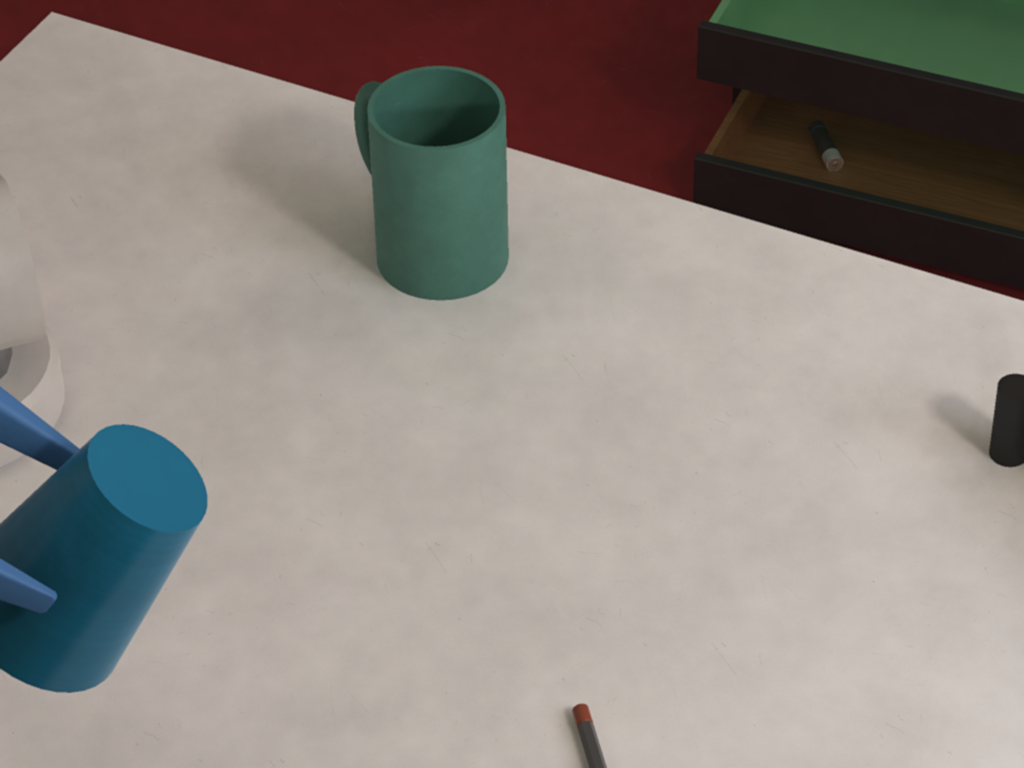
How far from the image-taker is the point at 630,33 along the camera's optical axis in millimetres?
3282

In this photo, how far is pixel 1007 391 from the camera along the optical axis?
1.53 m

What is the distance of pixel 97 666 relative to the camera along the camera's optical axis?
1.22m

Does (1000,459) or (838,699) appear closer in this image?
(838,699)

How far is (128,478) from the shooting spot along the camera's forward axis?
1.18 meters

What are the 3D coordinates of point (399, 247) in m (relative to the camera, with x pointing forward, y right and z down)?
(1.646, -0.063, -0.076)

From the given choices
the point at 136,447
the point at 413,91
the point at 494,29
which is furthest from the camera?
the point at 494,29

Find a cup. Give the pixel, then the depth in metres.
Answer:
[96, 554], 1.179 metres

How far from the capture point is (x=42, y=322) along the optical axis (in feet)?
5.03

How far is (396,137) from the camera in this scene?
1.66m

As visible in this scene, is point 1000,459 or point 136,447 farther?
point 1000,459

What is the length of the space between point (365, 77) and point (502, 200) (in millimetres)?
1611

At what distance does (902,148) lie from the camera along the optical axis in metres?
3.09

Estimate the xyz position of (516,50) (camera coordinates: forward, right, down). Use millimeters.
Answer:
(3262, 5, -368)

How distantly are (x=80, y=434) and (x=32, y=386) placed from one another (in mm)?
41

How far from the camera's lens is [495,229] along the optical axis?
1648mm

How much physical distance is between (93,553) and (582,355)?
0.50 m

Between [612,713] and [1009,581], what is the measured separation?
0.22 meters
